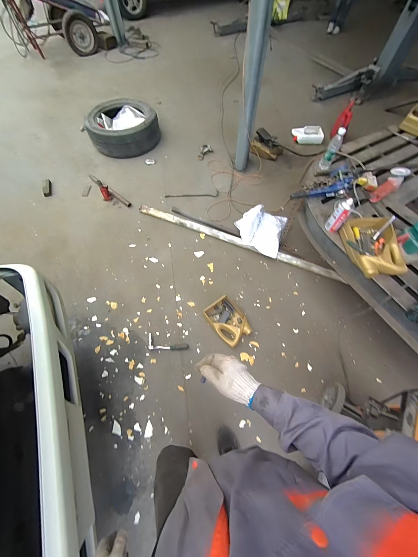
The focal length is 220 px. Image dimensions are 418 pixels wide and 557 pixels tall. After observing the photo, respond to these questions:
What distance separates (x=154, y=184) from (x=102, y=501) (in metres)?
2.218

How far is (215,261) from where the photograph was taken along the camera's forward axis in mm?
1694

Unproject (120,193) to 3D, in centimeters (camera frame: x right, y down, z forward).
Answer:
(-80.2, -77.5, 200.7)

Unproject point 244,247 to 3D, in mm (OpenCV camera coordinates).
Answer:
(273, -242, 1704)

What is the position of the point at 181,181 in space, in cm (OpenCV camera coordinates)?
(-27.0, -93.6, 213.3)

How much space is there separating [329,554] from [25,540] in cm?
89.0

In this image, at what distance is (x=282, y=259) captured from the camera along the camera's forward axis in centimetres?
164.0

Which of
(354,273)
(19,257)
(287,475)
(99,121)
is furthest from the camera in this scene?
(99,121)

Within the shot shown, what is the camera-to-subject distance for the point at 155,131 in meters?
2.284

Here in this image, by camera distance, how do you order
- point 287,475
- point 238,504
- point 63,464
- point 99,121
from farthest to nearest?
point 99,121, point 63,464, point 287,475, point 238,504

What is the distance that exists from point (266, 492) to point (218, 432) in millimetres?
996

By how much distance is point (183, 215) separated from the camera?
6.068 feet

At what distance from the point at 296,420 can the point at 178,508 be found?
28.1 cm

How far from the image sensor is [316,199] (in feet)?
4.089

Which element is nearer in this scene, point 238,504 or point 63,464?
point 238,504

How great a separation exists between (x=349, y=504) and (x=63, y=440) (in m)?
0.786

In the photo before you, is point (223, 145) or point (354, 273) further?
point (223, 145)

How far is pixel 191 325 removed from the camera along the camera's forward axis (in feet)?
4.775

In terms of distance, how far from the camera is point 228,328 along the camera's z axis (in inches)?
53.45

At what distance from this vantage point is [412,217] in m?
1.200

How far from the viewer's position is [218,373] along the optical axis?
0.459 metres

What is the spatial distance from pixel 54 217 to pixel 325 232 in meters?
2.089

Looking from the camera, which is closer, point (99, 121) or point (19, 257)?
point (19, 257)
